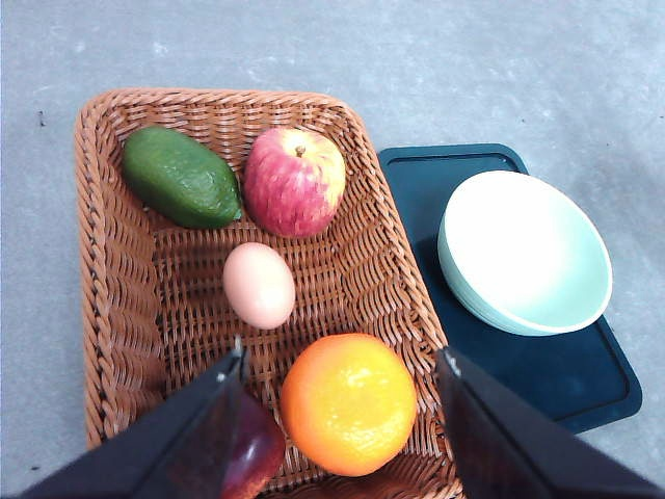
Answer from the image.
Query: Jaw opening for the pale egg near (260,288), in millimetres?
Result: 45 mm
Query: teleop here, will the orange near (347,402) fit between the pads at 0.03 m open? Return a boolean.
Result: False
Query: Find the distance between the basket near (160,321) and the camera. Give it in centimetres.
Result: 30.5 cm
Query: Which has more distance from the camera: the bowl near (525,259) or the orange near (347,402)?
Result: The bowl
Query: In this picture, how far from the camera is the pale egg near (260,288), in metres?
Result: 0.292 m
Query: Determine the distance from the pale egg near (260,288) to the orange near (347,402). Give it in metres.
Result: 0.089 m
